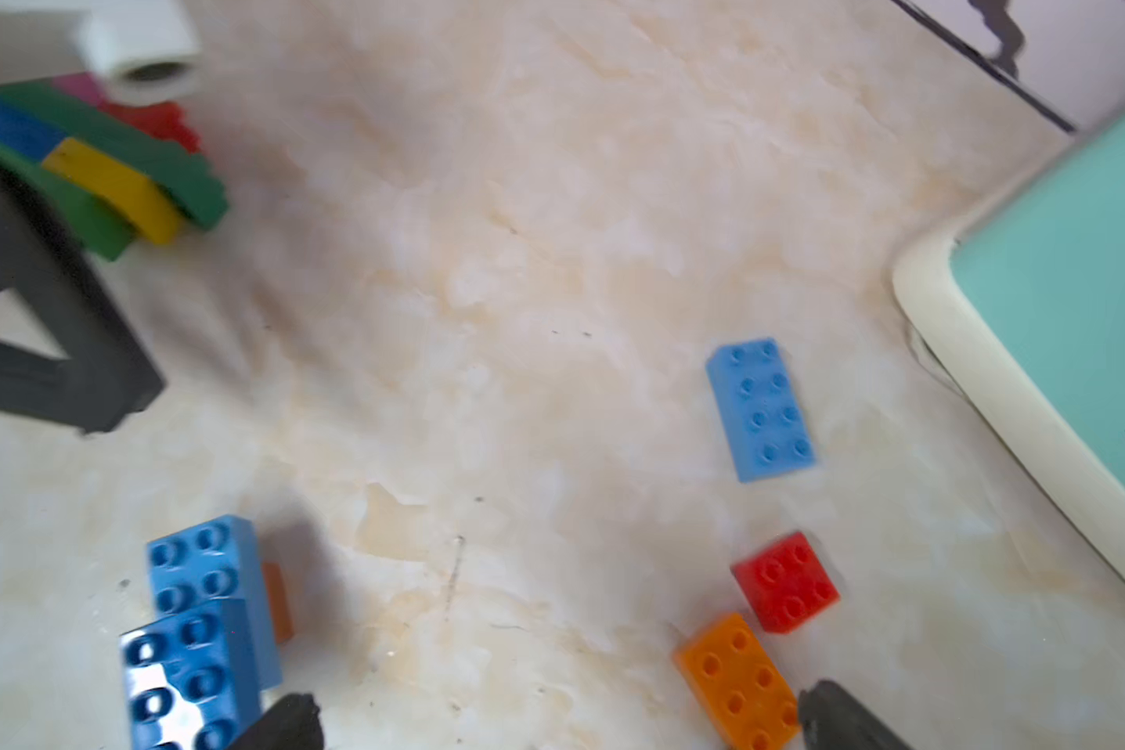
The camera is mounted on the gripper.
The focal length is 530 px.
(1) Should the camera swing left or right to carry the red brick at [784, 581] away from the centre of the view?
[1] right
[2] left
Solution: 2
(2) If you stood in front of the camera looking at it, would the orange brick at [740, 688] be on your left?
[1] no
[2] yes
Solution: 2
(3) To set a cup down as far from the orange brick at [740, 688] as possible, which side of the image should it go on, left or right?
[1] right
[2] left
Solution: 2
